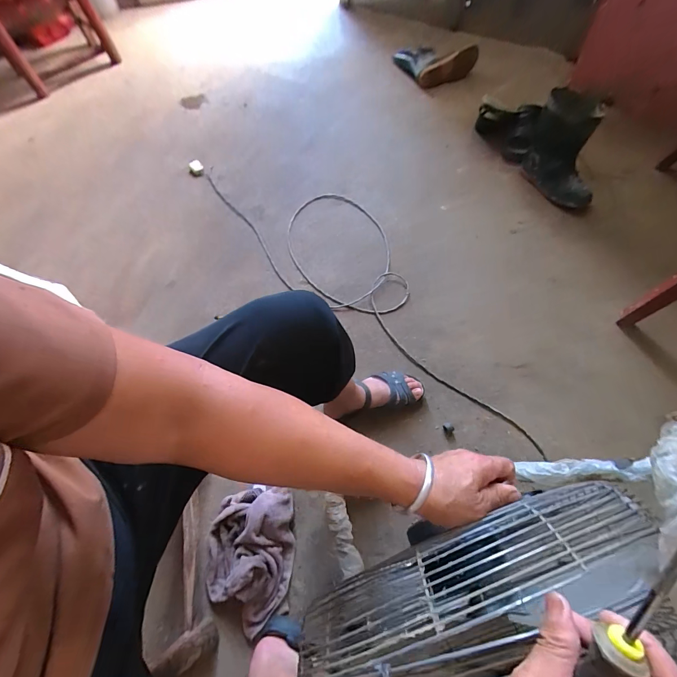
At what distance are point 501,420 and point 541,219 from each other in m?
0.635

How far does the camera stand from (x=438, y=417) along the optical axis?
0.807 m

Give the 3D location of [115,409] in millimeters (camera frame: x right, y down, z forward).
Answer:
(-144, 46, 220)

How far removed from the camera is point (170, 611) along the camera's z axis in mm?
706

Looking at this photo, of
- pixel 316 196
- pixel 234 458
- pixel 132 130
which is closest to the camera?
pixel 234 458

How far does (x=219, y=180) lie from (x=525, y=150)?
102.1 cm

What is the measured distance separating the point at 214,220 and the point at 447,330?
2.651 feet

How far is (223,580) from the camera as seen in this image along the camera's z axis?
0.678 meters

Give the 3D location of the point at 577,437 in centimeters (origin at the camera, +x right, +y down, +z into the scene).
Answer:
(52.6, 21.7, 74.8)

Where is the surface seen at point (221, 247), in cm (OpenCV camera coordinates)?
(-36.3, -28.1, 105.6)

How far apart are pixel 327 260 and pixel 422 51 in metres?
1.116

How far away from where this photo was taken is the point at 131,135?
1249 millimetres

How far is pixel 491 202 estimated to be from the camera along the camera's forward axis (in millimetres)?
1066

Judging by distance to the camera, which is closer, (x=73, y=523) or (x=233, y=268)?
(x=73, y=523)

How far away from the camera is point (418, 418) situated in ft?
2.661

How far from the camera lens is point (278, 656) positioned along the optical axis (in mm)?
576

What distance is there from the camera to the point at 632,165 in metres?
1.136

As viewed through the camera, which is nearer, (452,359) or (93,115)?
(452,359)

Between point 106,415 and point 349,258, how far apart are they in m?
0.854

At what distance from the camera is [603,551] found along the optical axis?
38.3 cm

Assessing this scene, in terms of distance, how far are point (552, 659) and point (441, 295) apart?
0.814m

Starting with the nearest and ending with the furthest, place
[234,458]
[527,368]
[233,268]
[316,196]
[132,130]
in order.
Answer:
1. [234,458]
2. [527,368]
3. [233,268]
4. [316,196]
5. [132,130]

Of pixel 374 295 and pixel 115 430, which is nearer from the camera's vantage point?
pixel 115 430
